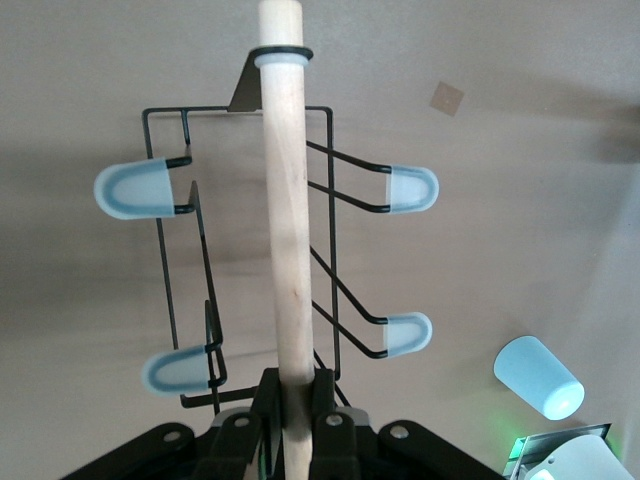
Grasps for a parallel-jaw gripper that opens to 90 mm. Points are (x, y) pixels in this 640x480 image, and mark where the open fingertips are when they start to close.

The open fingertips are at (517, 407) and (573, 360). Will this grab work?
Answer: Yes

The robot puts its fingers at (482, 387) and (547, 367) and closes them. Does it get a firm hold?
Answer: No

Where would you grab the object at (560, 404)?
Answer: [[520, 406], [569, 359]]

